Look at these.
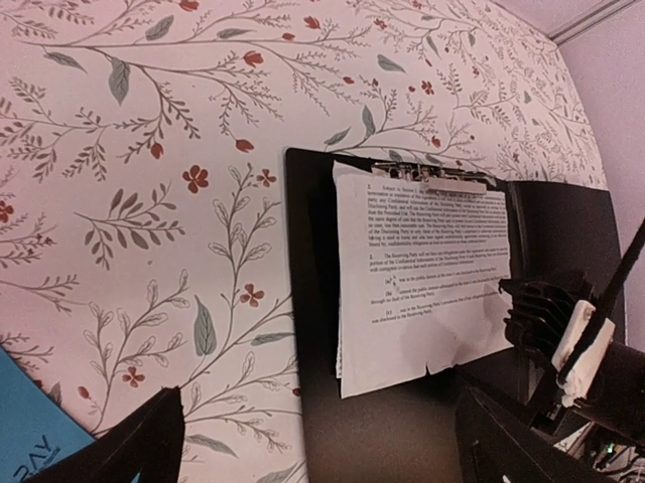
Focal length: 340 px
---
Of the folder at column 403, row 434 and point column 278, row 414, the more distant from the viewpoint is the folder at column 403, row 434.
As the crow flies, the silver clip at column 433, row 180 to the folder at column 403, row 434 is 20 centimetres.
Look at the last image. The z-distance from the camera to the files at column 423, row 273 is 25 centimetres.
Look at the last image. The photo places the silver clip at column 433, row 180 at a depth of 27 centimetres.
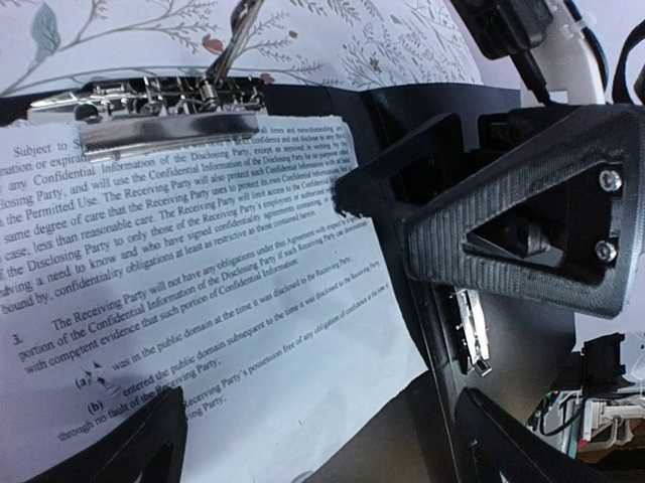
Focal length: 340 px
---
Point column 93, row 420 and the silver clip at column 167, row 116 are 10 centimetres apart.
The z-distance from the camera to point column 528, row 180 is 7 centimetres.
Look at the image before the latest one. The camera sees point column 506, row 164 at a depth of 34 centimetres.
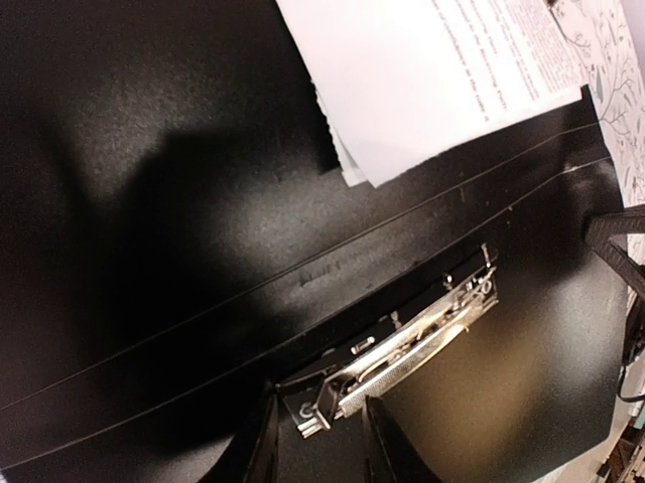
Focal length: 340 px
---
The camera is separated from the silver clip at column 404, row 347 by 12 centimetres.
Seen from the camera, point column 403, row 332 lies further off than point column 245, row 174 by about 3 centimetres.
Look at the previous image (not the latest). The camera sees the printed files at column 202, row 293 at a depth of 11 centimetres.
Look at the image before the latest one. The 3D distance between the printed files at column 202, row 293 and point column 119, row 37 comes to 10 centimetres.
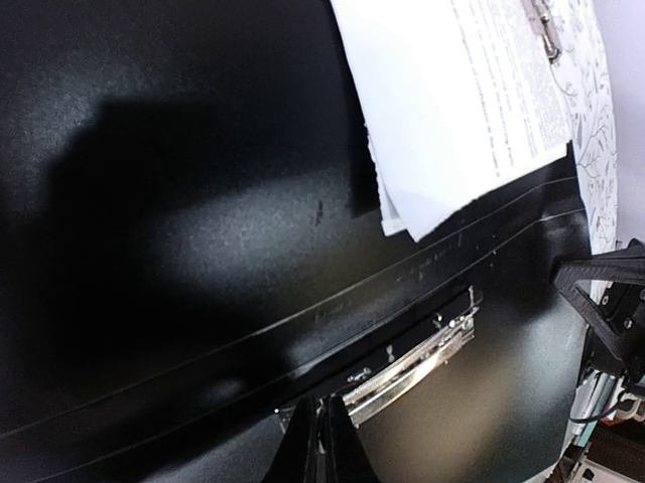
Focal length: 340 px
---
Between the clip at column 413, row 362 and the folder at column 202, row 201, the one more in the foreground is the folder.
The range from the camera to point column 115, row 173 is 7 centimetres.
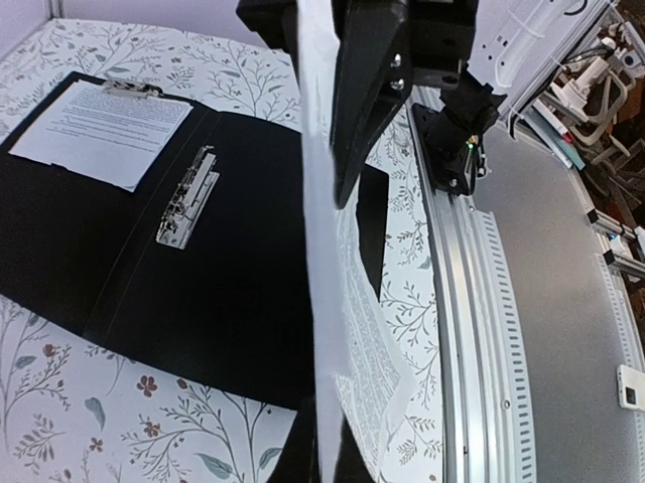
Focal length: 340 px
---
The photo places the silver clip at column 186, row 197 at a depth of 33 centimetres.
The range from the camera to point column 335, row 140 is 11 centimetres.
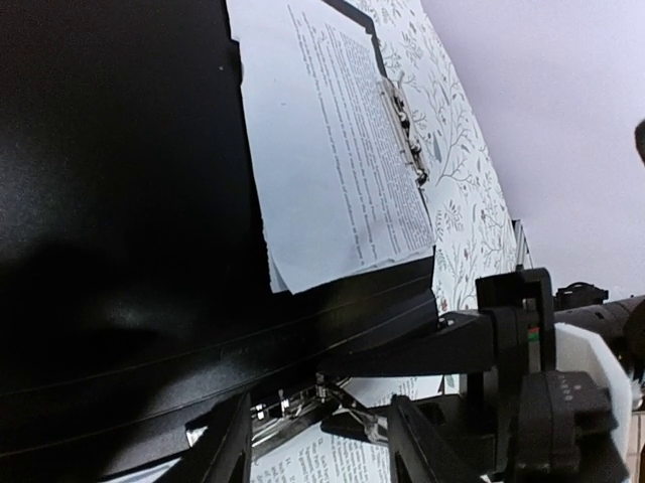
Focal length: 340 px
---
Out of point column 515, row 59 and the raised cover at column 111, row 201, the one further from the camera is point column 515, row 59.
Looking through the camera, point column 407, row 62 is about 31 centimetres away.
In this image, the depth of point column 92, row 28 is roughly 10 centimetres.
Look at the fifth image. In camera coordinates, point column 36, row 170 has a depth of 29 centimetres.
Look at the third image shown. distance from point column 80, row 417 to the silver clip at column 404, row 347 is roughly 11 centimetres
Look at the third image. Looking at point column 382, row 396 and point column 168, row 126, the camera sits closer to point column 168, row 126.
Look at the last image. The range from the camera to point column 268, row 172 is 16 centimetres.
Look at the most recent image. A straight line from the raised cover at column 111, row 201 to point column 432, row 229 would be 24 centimetres long.
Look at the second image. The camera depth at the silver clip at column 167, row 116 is 11 centimetres.
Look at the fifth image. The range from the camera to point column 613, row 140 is 178 centimetres.
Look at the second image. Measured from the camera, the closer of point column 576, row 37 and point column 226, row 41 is point column 576, row 37.
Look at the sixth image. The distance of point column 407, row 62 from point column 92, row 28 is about 30 centimetres.
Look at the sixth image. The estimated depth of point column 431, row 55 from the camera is 38 centimetres.
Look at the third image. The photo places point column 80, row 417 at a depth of 7 centimetres.
